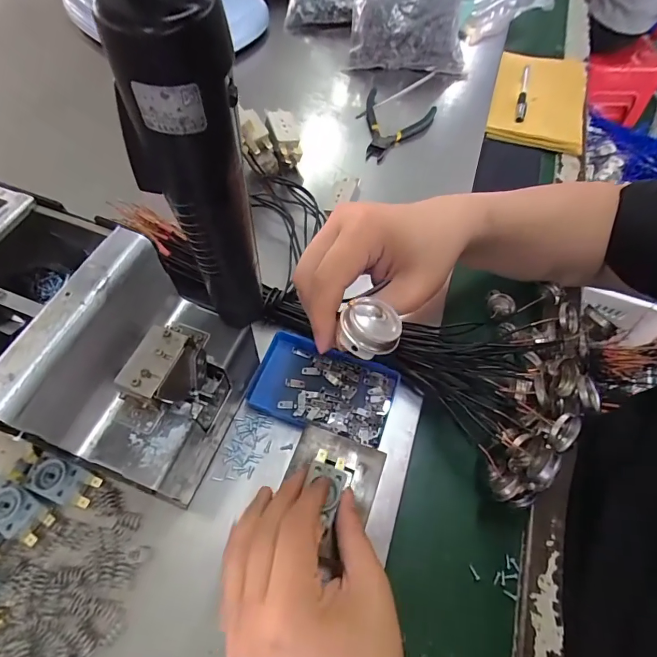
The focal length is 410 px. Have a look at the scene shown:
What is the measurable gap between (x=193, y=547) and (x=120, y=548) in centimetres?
5.1

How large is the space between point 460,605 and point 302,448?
161 mm

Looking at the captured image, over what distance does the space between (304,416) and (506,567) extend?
0.629 feet

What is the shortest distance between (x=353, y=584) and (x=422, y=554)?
11.6 cm

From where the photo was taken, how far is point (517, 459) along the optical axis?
0.300 metres

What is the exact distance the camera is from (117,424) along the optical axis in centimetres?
25.2

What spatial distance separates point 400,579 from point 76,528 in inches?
9.36

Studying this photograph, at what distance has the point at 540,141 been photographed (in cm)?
55.8

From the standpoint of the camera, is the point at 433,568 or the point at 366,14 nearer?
the point at 433,568

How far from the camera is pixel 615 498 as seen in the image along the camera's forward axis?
0.285 m

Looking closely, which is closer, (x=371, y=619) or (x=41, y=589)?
(x=371, y=619)

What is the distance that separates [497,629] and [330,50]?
77.6 cm

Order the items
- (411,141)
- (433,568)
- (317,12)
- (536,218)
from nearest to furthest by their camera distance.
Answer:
(433,568), (536,218), (411,141), (317,12)

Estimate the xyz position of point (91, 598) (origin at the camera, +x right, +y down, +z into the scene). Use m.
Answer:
(-0.156, 0.178, 0.270)

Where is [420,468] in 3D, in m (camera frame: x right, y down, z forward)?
(0.077, 0.118, 0.344)

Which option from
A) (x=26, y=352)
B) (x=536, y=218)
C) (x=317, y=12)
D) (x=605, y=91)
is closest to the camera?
(x=26, y=352)

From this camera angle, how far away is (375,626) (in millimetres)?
208

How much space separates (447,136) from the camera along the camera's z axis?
568 millimetres

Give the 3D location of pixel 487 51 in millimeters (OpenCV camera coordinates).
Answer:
(255, -445, 659)

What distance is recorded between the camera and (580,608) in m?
0.283

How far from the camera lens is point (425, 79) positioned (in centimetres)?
59.8

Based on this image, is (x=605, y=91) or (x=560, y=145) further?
(x=605, y=91)

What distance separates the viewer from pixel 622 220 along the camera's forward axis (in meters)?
0.362
